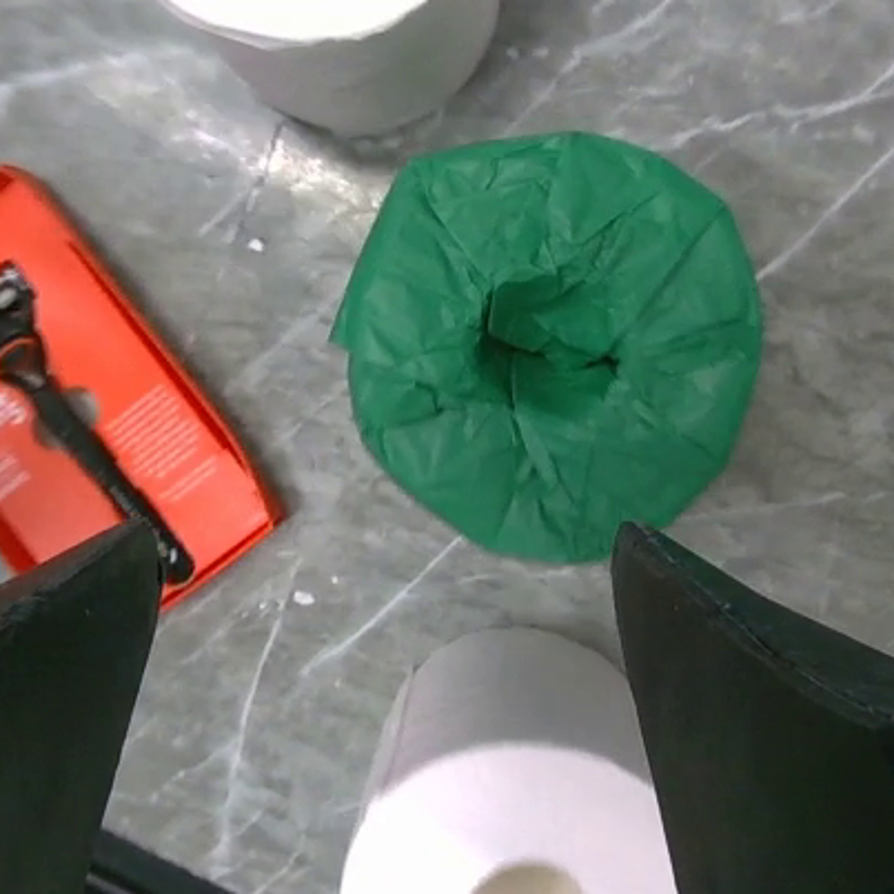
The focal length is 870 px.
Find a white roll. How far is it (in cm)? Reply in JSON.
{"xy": [509, 850], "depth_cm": 25.1}
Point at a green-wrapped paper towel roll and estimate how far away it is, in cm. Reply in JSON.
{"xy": [546, 329], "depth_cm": 23.7}
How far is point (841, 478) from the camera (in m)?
0.331
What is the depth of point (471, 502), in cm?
23.1
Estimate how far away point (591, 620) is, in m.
0.345
